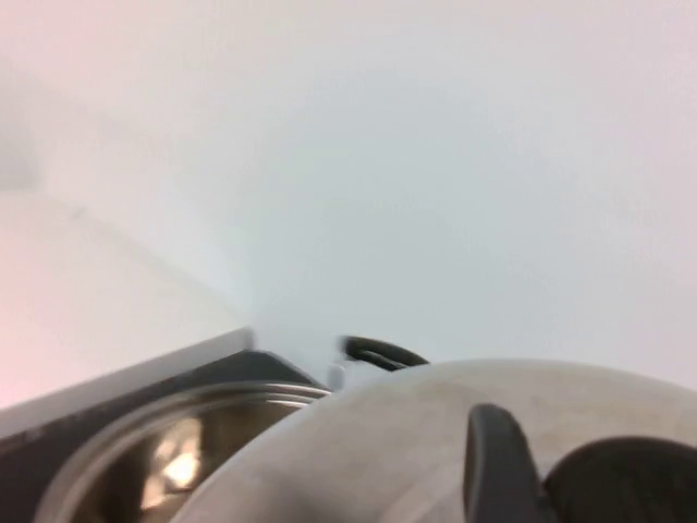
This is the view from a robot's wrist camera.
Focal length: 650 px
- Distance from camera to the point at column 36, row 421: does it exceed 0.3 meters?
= yep
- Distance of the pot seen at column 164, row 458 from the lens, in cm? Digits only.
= 45.4
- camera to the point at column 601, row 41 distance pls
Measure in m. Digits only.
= 0.397
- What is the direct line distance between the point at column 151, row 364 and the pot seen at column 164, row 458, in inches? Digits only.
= 10.8
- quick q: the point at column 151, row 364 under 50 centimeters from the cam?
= nope
